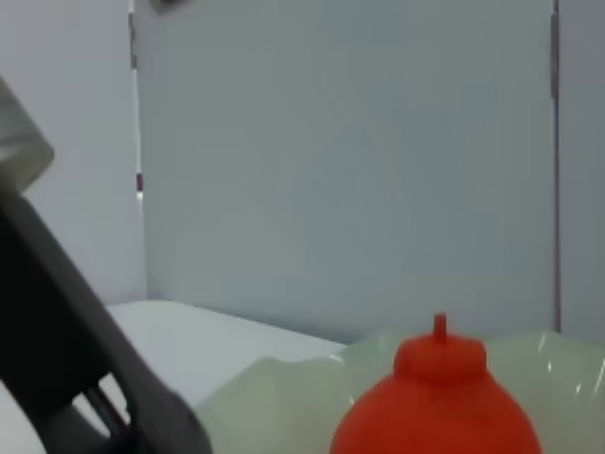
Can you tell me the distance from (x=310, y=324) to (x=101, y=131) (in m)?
0.236

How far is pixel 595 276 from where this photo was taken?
67.5 centimetres

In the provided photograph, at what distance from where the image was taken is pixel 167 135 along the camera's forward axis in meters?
0.955

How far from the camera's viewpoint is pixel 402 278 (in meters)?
0.787

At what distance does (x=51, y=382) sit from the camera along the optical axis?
336 mm

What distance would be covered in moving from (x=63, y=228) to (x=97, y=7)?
0.562 ft

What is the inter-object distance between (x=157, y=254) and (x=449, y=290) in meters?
0.310

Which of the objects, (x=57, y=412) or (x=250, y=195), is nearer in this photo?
(x=57, y=412)

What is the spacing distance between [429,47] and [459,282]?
14.7 cm

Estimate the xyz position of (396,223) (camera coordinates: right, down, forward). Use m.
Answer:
(0.061, -0.002, 0.784)

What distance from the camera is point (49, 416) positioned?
13.27 inches

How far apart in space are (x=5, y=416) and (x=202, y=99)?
320 mm

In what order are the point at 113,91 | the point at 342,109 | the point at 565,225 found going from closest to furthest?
the point at 565,225, the point at 342,109, the point at 113,91

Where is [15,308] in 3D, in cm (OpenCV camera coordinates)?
(-7.7, 2.2, 33.6)

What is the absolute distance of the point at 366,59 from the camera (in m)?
0.785

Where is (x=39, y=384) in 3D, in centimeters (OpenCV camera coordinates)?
(-7.0, 4.2, 33.6)

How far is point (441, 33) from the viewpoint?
734 mm

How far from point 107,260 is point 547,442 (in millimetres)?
504

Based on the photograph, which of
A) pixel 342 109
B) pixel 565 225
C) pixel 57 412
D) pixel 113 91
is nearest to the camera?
pixel 57 412

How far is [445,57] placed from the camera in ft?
2.413

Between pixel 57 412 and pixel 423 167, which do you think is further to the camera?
pixel 423 167

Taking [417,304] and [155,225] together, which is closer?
[417,304]

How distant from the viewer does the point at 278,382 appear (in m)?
0.552
